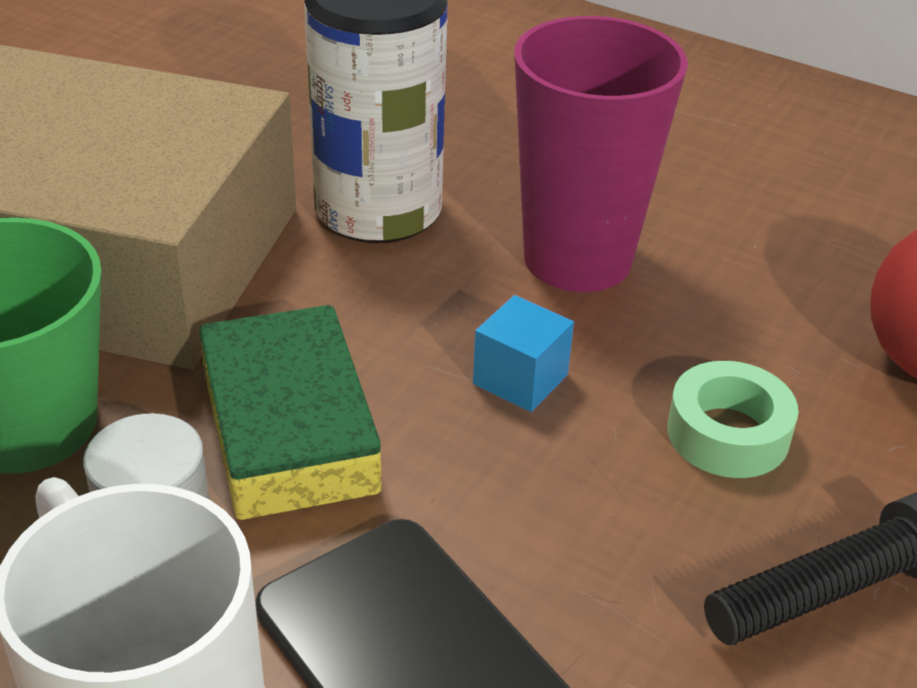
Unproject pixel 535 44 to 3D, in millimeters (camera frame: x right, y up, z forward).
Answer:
(35, 138, 598)

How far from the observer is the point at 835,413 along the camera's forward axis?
22.51 inches

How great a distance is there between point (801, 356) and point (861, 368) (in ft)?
0.090

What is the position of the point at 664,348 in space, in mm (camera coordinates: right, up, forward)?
(95, -2, 601)

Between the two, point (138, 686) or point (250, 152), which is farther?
point (250, 152)

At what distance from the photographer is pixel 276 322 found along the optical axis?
561 mm

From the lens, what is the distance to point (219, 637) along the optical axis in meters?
0.373

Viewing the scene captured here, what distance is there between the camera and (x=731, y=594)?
464 mm

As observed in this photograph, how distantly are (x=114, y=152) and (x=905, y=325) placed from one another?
1.166 ft

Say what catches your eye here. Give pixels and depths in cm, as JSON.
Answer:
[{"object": "cup", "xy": [591, 142], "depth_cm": 56.7}, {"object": "mug", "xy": [130, 593], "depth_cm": 44.4}]

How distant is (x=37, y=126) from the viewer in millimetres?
600

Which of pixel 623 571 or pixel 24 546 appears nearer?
pixel 24 546

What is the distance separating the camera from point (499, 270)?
64.3 cm

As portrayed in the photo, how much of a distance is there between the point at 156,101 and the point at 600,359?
24.3 centimetres

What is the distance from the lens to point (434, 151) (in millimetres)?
637

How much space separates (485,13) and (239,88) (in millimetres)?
270

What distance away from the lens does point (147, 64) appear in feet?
2.588

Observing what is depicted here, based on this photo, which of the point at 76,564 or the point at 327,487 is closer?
the point at 76,564
